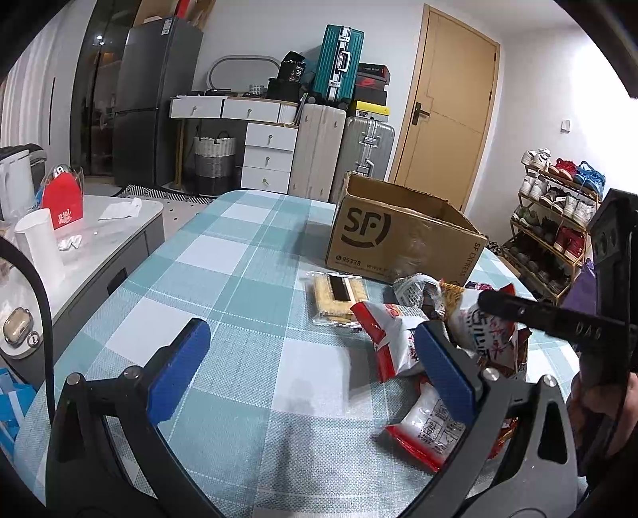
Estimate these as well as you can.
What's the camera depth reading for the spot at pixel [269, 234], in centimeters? 44.5 centimeters or so.
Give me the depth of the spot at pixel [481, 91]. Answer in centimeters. Approximately 205.3 centimeters.
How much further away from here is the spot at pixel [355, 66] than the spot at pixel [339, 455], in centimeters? The spot at pixel [355, 66] is 150.0 centimeters farther back.
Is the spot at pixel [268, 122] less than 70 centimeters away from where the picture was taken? no
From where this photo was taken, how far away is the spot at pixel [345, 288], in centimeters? Around 31.2 centimeters.
